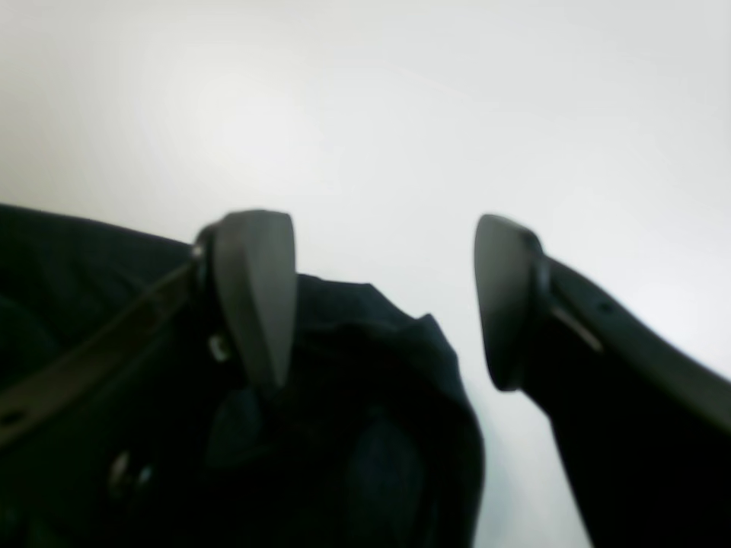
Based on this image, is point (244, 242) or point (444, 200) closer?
point (244, 242)

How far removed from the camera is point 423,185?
18.4cm

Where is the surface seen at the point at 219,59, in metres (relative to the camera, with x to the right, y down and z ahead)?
(-0.071, -0.105, 0.206)

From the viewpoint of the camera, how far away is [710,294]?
165mm

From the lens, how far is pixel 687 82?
19.0 cm

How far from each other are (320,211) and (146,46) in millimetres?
127

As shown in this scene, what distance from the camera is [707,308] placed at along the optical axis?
16.4cm

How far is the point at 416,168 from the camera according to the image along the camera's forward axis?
0.186 metres

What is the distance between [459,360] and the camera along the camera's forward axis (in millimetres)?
165

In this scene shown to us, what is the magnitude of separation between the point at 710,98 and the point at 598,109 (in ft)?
0.176

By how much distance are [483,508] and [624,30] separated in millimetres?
228

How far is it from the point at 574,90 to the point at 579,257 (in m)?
0.082

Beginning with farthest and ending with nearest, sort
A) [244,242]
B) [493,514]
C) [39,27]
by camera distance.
[39,27]
[493,514]
[244,242]

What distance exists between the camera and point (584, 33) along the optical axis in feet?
0.655

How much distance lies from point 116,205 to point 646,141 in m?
0.240

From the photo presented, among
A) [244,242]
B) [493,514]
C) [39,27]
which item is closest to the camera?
[244,242]

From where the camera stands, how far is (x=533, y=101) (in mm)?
191

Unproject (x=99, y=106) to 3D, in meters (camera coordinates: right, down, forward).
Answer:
(-0.127, -0.080, 0.204)

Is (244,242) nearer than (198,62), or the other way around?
(244,242)

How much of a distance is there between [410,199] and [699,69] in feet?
0.508

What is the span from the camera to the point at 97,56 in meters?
0.212

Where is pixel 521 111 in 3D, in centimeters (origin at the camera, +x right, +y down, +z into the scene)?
(7.3, -7.5, 19.0)

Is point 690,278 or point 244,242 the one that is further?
point 690,278
